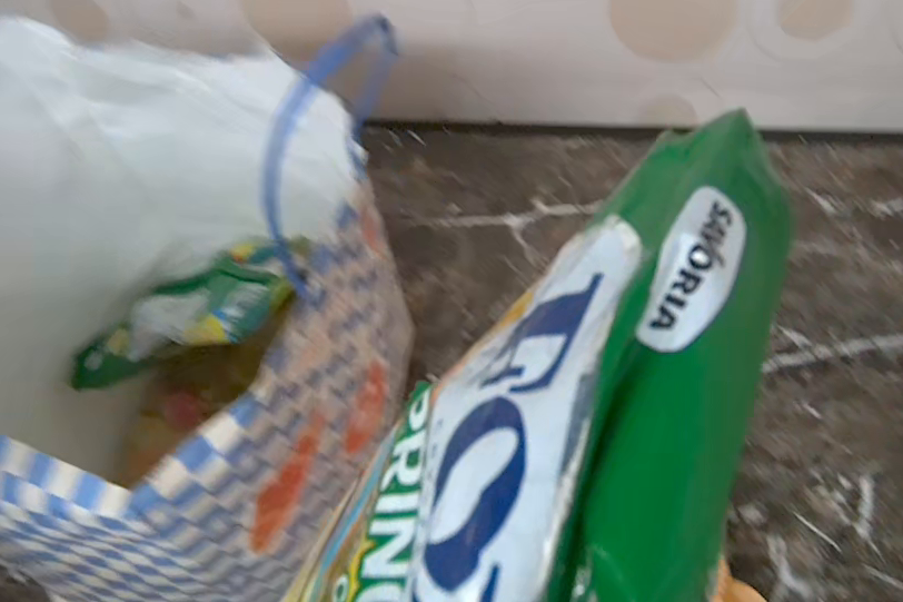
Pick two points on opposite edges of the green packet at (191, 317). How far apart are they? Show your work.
True span ≈ 16.1 cm
Edge pixels: (70, 381), (285, 269)
Span in the image = √((285 - 70)² + (381 - 269)²) = 242 px
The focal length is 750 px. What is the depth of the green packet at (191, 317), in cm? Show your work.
Depth = focal length · true span / span in the image = 750 · 16.1 / 242 = 49.9 cm
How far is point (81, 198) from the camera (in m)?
0.506
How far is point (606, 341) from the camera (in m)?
0.084
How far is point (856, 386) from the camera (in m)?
0.522
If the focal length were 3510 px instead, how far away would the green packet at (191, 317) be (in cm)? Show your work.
Depth = focal length · true span / span in the image = 3510 · 16.1 / 242 = 233.5 cm
